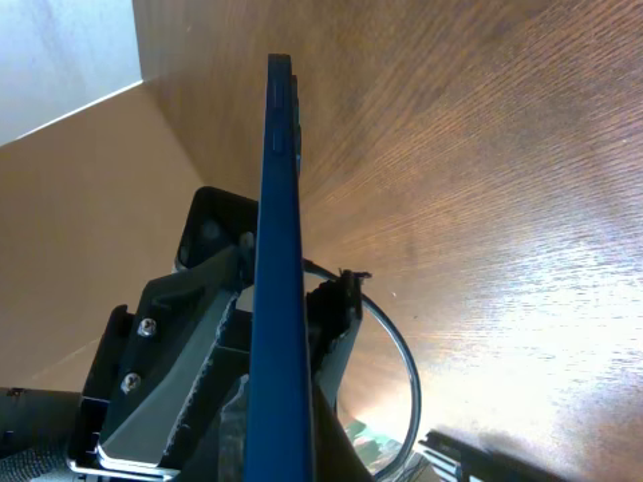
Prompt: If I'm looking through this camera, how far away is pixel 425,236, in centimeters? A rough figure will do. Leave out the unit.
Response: 34

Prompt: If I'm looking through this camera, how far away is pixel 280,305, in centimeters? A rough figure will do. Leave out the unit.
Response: 9

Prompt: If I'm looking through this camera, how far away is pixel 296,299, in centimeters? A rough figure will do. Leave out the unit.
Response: 9

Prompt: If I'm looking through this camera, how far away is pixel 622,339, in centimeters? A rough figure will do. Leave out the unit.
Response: 24

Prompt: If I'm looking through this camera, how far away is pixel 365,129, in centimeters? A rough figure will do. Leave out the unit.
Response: 33

